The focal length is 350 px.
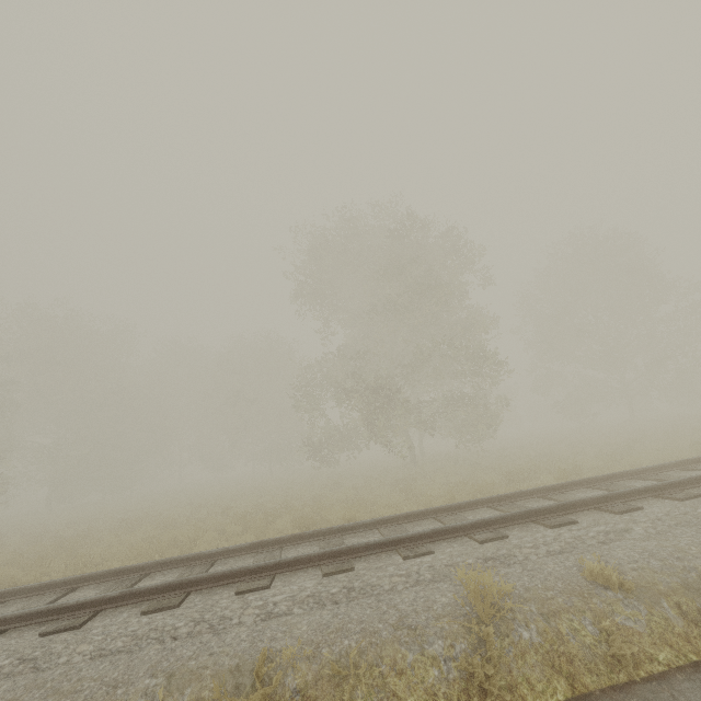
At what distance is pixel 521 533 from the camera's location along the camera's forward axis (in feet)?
18.3

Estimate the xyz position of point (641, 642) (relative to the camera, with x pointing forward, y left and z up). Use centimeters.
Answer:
(352, -292, -293)

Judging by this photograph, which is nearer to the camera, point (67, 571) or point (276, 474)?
point (67, 571)

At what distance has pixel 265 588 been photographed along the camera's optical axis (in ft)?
16.2

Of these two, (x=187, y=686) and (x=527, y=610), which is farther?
(x=527, y=610)

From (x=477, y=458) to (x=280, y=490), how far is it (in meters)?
11.7

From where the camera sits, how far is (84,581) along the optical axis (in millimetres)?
6371

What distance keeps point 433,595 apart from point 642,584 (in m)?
2.38

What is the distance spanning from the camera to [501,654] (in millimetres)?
3467

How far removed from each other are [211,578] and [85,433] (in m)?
32.5

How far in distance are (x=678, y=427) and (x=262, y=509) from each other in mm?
21621

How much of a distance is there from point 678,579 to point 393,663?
345cm

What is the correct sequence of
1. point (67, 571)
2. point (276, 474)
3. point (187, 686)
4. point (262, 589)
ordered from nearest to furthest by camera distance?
point (187, 686) → point (262, 589) → point (67, 571) → point (276, 474)

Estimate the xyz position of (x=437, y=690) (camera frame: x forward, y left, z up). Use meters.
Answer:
(3.26, -0.81, -3.16)

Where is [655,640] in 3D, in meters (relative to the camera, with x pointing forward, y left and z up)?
(3.52, -3.06, -2.91)

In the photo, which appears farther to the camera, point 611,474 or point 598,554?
point 611,474

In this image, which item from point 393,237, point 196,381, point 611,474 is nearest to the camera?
point 611,474

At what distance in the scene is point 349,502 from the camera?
1337cm

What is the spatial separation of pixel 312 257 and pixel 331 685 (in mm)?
21687

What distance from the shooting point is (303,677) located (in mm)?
3381

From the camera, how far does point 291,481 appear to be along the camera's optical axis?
22.6 meters

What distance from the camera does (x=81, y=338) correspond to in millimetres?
31141

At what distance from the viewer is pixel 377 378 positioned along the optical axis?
16406mm
